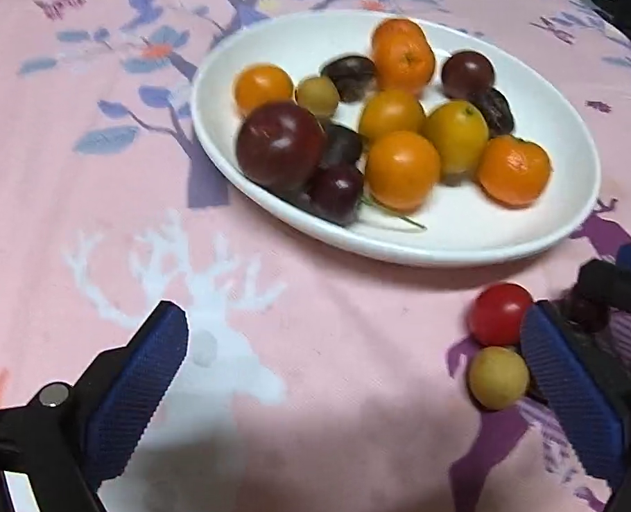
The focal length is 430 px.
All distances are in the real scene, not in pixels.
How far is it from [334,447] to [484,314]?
81 millimetres

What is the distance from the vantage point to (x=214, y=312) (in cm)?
18.1

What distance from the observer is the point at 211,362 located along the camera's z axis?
0.548 ft

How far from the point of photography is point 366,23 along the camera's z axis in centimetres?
31.1

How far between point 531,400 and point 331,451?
0.292ft

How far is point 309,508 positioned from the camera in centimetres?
13.5

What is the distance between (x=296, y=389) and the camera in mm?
164

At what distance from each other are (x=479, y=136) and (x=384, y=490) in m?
0.172

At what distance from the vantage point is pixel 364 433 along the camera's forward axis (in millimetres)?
155

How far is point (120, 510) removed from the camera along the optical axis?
125mm

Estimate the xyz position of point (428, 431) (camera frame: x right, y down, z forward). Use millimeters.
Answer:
(43, 72, 156)

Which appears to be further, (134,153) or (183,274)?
(134,153)

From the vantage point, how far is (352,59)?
0.250m

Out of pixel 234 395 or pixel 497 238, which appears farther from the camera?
pixel 497 238

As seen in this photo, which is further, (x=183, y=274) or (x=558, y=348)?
(x=183, y=274)

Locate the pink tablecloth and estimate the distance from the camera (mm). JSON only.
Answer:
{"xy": [34, 164], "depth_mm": 216}

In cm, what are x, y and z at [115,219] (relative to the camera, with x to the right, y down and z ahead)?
(-10.3, -1.6, 20.2)

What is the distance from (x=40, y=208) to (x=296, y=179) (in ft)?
0.481
